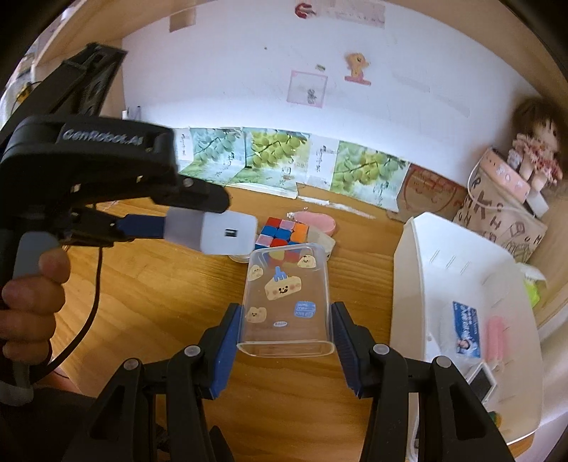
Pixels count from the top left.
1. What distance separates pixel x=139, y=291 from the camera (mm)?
247 millimeters.
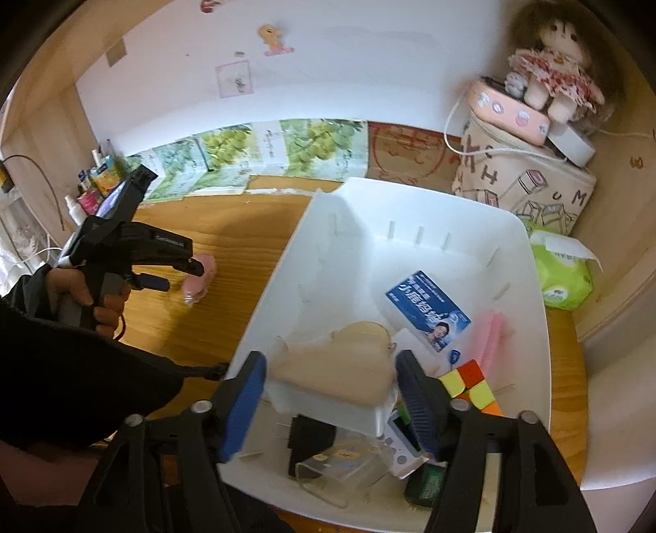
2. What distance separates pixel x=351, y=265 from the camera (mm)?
310 millimeters.
